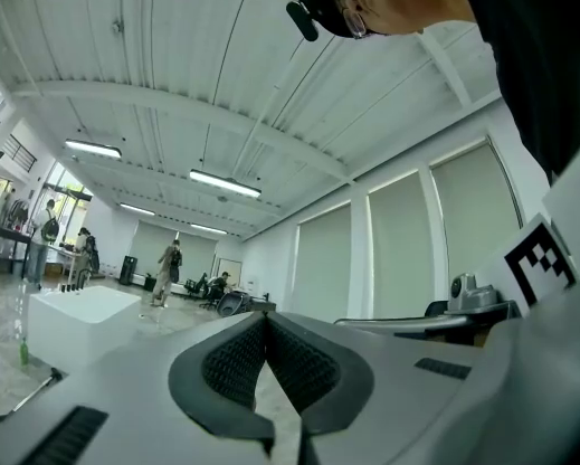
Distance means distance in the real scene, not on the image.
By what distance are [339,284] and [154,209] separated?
17.648 ft

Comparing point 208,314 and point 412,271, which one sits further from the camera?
point 208,314

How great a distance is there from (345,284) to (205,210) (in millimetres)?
4309

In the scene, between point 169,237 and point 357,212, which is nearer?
point 357,212

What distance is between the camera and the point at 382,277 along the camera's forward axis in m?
2.05

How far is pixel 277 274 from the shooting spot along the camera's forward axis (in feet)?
13.04

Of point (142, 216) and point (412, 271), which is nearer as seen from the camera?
point (412, 271)

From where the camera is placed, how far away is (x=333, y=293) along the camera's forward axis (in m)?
2.62

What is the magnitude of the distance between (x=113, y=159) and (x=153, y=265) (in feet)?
12.50

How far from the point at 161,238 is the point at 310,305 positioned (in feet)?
17.11

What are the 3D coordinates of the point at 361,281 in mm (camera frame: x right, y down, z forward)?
(938, 627, 2121)

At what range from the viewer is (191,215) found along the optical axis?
15.533 feet

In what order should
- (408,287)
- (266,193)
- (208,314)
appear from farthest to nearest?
(208,314) > (266,193) > (408,287)

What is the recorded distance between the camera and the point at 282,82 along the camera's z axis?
115.6cm

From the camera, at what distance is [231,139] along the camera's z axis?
2.06 m

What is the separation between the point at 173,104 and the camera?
1.31 metres

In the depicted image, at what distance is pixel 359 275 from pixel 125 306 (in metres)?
2.96

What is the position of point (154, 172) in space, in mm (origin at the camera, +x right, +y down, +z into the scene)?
(-2721, -1247, 2686)

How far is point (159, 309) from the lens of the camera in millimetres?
3243

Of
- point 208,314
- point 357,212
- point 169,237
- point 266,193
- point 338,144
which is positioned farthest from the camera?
point 169,237

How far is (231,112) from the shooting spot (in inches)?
64.49

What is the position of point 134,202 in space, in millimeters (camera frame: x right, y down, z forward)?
(-4726, -930, 3872)

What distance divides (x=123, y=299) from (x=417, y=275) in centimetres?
371.7
